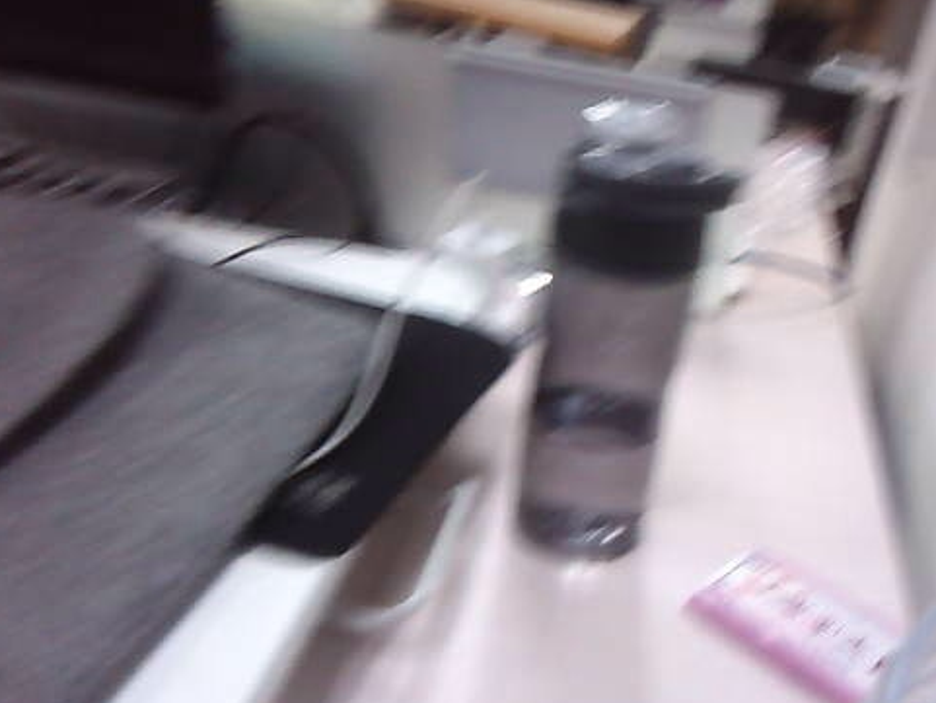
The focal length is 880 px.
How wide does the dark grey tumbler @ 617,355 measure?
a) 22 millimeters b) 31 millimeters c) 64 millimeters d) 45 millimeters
c)
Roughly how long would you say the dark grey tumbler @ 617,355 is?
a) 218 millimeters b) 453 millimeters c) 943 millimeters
a)
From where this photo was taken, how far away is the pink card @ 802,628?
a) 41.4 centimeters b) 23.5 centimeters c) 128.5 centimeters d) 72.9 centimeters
a)
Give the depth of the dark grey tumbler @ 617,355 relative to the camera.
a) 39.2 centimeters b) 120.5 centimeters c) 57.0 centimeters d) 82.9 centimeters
a)
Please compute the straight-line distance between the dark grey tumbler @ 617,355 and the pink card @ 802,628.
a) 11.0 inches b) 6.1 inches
b)
